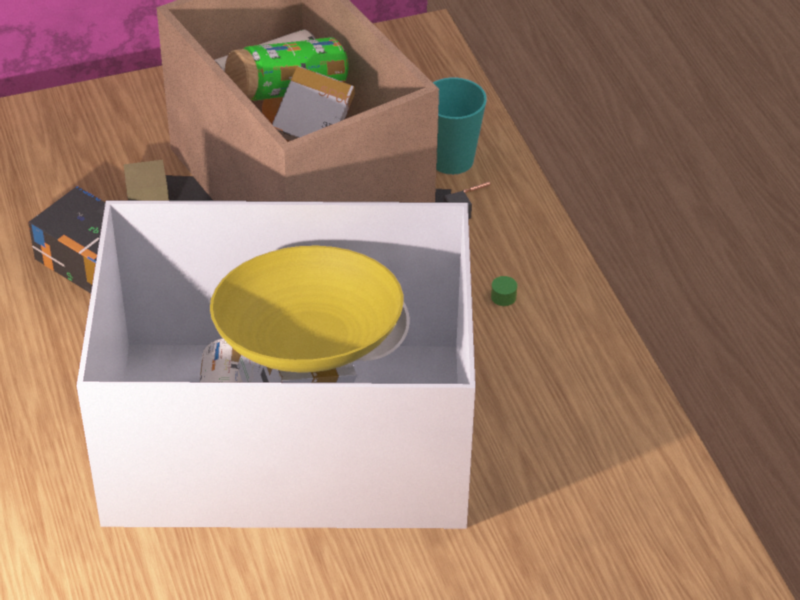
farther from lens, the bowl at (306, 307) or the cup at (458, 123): The cup
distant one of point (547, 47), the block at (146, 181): Point (547, 47)
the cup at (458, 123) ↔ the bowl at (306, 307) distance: 0.41 m
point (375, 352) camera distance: 1.95 m
